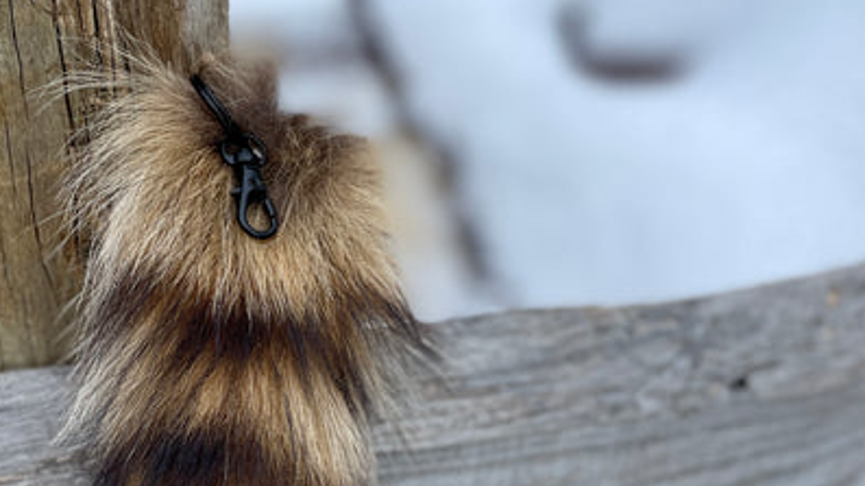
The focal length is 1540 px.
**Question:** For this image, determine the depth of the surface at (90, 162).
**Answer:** 37.9 cm

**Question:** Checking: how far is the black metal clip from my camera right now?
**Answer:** 37.0 cm

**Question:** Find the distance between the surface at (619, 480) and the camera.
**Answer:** 43.9 cm

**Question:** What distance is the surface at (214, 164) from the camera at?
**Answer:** 37.1 cm

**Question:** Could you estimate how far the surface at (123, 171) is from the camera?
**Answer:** 36.9 cm

